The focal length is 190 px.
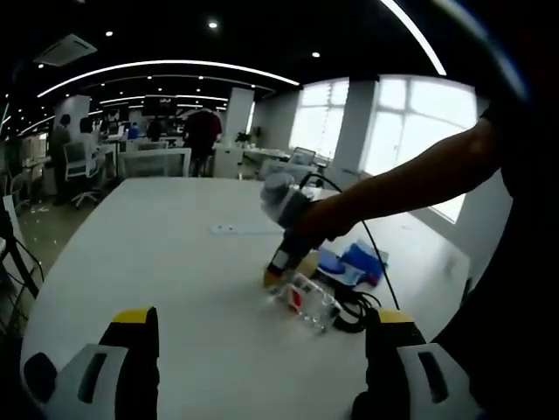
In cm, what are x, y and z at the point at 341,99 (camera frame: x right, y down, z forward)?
(131.3, -230.5, 279.3)

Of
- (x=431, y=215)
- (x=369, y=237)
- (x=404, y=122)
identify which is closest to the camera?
(x=369, y=237)

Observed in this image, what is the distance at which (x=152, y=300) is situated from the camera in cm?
26.3

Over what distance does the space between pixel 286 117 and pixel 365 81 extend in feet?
8.633

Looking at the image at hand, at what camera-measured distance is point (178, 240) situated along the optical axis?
440mm

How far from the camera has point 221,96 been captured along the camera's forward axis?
4.664 meters

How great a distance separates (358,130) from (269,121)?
3440mm

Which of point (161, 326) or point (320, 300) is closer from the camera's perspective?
point (161, 326)

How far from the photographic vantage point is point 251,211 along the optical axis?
26.16 inches

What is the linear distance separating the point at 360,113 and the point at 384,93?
58.4cm

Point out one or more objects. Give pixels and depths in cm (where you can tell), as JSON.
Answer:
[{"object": "large white counter", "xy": [175, 253], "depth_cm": 39.3}, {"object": "clear bottle", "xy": [301, 297]}, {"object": "black cable", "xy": [354, 312]}, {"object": "blue packet", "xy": [360, 261], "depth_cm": 45.9}]

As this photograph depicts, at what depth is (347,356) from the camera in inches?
8.98

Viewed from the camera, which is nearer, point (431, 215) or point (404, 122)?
point (431, 215)

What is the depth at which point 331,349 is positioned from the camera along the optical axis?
0.241m

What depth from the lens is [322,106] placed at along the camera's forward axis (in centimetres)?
328.8

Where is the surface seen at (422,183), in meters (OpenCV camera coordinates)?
(0.188, -0.047, 0.174)

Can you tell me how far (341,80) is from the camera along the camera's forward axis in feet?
8.740

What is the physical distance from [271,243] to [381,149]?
266.5 centimetres
